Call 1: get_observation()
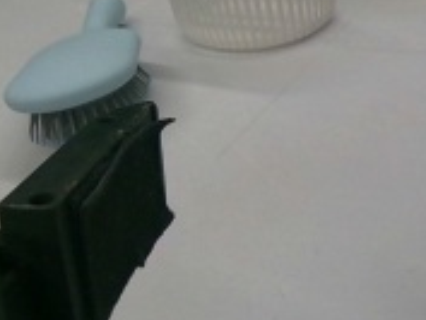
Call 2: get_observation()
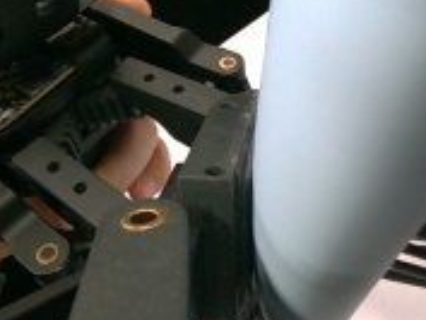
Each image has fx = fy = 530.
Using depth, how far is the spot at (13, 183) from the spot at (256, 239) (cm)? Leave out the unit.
9.0

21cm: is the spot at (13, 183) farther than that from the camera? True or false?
false

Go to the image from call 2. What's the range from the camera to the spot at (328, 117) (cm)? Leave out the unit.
5.2

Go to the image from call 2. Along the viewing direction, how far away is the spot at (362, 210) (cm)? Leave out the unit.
5.9

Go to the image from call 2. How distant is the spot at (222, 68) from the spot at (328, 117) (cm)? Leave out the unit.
10.6

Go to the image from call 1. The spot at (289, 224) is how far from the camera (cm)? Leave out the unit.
21.8

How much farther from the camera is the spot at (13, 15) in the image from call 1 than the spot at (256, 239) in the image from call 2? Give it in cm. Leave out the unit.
48.4

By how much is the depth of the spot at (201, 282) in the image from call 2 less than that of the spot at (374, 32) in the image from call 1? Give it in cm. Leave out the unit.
26.9

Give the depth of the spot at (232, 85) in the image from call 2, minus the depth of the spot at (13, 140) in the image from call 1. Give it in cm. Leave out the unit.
-18.5

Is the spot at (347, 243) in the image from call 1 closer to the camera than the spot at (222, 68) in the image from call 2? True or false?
false

